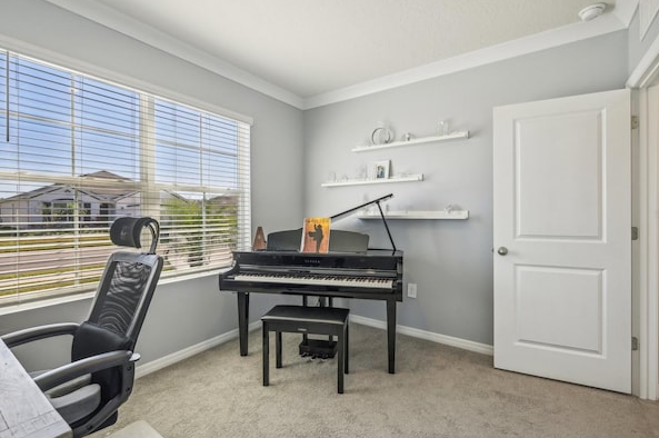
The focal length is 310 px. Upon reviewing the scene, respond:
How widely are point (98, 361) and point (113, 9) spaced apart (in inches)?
86.2

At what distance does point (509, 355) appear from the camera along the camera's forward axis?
7.51 feet

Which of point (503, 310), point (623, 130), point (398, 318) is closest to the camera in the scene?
point (623, 130)

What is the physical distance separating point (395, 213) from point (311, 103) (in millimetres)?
1699

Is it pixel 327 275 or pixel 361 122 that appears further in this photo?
pixel 361 122

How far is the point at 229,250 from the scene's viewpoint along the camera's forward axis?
118 inches

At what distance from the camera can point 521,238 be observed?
224 cm

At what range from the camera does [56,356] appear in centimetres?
194

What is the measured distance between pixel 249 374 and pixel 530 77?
314cm

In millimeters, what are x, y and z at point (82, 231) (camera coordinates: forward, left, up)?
(2064, 1605, -82)

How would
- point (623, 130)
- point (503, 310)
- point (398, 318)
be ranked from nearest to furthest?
point (623, 130) < point (503, 310) < point (398, 318)

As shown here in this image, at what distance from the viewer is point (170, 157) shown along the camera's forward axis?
2.54 meters

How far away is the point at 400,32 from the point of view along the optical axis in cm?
227

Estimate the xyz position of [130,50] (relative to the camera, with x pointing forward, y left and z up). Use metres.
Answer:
(2.22, 1.41, 1.20)

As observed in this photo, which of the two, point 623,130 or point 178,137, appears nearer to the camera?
point 623,130

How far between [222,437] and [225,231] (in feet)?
5.57

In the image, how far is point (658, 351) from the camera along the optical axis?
1898mm

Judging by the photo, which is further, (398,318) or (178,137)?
(398,318)

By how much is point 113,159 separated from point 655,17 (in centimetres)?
332

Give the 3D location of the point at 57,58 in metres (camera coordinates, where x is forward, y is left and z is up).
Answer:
(1.89, 1.63, 0.97)

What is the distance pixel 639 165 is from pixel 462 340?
1.81 metres

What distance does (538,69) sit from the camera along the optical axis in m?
2.34

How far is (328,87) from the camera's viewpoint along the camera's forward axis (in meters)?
3.31
